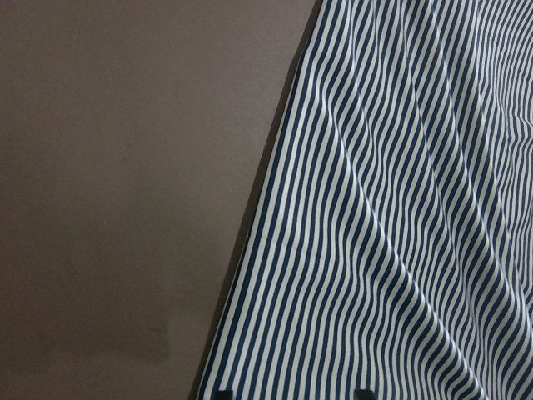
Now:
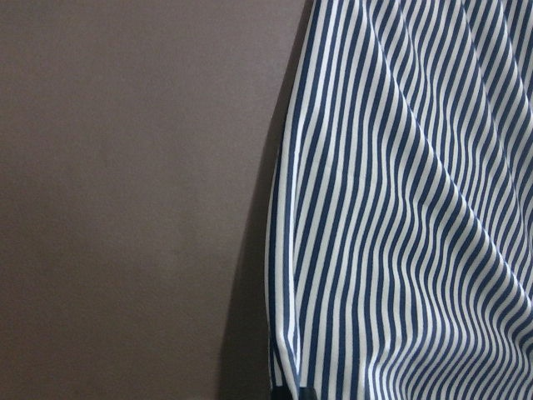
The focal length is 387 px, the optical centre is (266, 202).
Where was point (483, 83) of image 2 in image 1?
[432, 170]
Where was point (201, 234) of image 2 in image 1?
[178, 314]
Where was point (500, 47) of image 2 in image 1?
[449, 137]
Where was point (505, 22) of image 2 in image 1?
[455, 115]
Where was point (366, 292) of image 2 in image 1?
[320, 361]
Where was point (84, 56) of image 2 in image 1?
[86, 164]
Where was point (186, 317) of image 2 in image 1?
[162, 388]
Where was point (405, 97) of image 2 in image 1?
[362, 186]
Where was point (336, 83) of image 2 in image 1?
[302, 178]
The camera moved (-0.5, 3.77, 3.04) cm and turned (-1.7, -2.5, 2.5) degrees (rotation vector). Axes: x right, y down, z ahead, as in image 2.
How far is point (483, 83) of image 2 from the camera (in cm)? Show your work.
In image 1: (432, 170)
Lens distortion: small
With the camera's turn undone = (432, 170) rotated by (1.7, 2.5, -2.5) degrees = (451, 150)
Parallax in y = 150 - 83 = 67 px
Pixels from centre = 150 - 202 = -52 px
Depth = (focal length × move down - pixels from centre × move ahead) / parallax = (387 × 3.77 - (-52) × 3.04) / 67 = (1458.99 - (-158.08)) / 67 = 1617.07 / 67 = 24.1 cm
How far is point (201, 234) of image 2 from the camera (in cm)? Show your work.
In image 1: (178, 314)
Lens distortion: small
With the camera's turn undone = (178, 314) rotated by (1.7, 2.5, -2.5) degrees = (201, 304)
Parallax in y = 304 - 234 = 70 px
Pixels from centre = 304 - 202 = 102 px
Depth = (focal length × move down - pixels from centre × move ahead) / parallax = (387 × 3.77 - 102 × 3.04) / 70 = (1458.99 - 310.08) / 70 = 1148.91 / 70 = 16.4 cm
